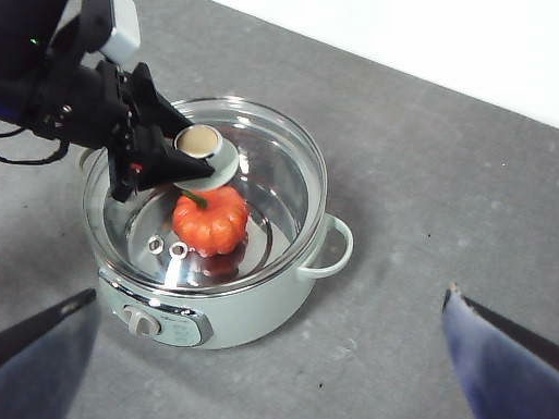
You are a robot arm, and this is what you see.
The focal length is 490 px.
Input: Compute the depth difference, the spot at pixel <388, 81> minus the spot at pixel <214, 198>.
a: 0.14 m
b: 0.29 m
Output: b
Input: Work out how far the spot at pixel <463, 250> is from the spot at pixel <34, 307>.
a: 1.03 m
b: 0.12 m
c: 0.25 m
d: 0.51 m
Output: d
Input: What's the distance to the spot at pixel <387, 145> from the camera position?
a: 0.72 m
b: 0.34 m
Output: a
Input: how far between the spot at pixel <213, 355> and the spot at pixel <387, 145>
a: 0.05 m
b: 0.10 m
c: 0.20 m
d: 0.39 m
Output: d
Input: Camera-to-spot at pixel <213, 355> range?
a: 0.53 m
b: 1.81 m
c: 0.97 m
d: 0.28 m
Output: a
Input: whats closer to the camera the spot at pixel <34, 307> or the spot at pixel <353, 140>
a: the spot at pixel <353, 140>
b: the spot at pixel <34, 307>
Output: b
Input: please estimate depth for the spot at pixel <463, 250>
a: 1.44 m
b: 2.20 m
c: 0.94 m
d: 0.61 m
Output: d
